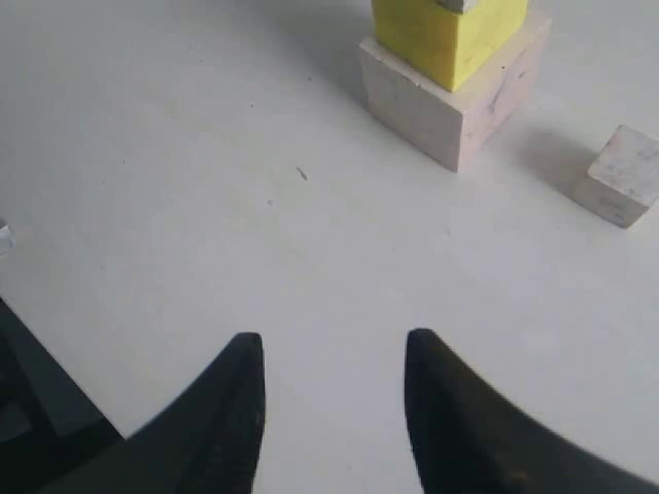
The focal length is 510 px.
Q: Is the closest approach of the TCP's axis to the yellow cube @ <445, 43> within 5 centimetres? Format: JSON
A: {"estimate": false}
Q: Do we move right or left to line up with the large block @ <447, 124>? Format: JSON
A: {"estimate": "right"}
Q: left or right of the gripper, the smallest cube @ <619, 187>? Format: JSON
A: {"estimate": "right"}
Q: i need the depth for the large block @ <447, 124>
(in centimeters) Format: JSON
A: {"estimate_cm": 30.6}
Q: How far forward until the jaws are level with the smallest cube @ <619, 187>, in centimeters? Format: JSON
A: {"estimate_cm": 17.8}
Q: How far forward along the approach axis does the yellow cube @ <445, 43> sit relative to the gripper's fingertips, in centimeters? Format: JSON
A: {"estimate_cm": 17.2}
